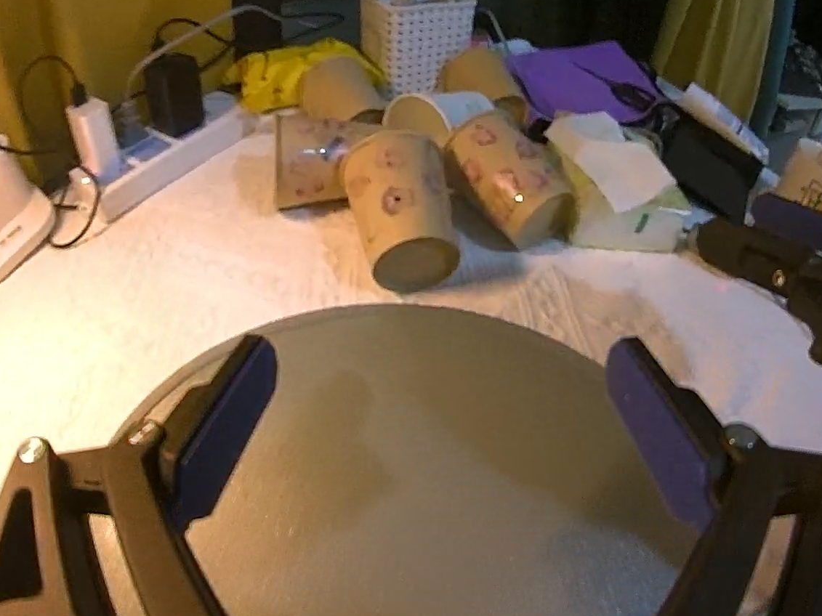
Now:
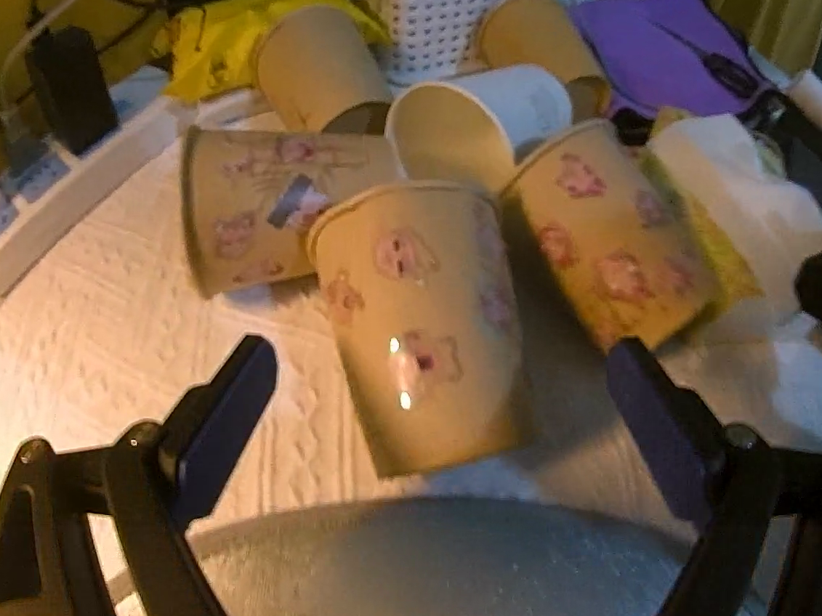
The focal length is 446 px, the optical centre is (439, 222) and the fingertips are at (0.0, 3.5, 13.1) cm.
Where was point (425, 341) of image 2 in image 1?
[398, 190]
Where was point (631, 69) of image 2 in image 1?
[550, 94]
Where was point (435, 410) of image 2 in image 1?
[401, 218]
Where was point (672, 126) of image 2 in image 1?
[559, 119]
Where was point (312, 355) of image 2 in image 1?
[335, 239]
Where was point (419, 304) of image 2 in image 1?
[396, 177]
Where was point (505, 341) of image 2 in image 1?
[437, 196]
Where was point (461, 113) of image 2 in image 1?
[425, 113]
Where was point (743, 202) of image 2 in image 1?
[595, 152]
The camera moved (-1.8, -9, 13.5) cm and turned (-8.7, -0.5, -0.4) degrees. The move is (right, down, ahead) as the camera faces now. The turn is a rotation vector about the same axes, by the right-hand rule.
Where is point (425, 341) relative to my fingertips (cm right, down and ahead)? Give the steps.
Match in image 1: (398, 190)
Lens distortion: small
Corrected for the turn = (398, 190) rotated by (8.7, 0.5, 0.4) degrees = (402, 120)
Parallax in y = 120 - 341 = -221 px
Pixels from centre = 120 - 222 = -102 px
Depth = (focal length * move down - pixels from centre * move ahead) / parallax = (446 * (-9) - (-102) * 13.5) / (-221) = (-4014 - (-1377)) / (-221) = -2637 / (-221) = 11.9 cm
Right of the camera = (x - centre x) * depth / focal length = (425 - 439) * 11.9 / 446 = -0.4 cm
Down from the camera = (y - centre y) * depth / focal length = (341 - 222) * 11.9 / 446 = 3.2 cm
From the fingertips = (right, down, depth) - fingertips = (-0.4, 3.2, 11.9) - (0.0, 3.5, 13.1) = (-0.4, -0.3, -1.2) cm
Between the fingers? yes
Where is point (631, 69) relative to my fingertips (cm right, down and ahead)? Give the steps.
Match in image 1: (550, 94)
Lens distortion: too large to triangulate
Depth ~ 29.0 cm
Right of the camera ~ 13.9 cm
Down from the camera ~ -11.2 cm
From the fingertips = (right, down, depth) - fingertips = (13.9, -11.2, 29.0) - (0.0, 3.5, 13.1) = (13.9, -14.7, 15.9) cm
Between the fingers? no
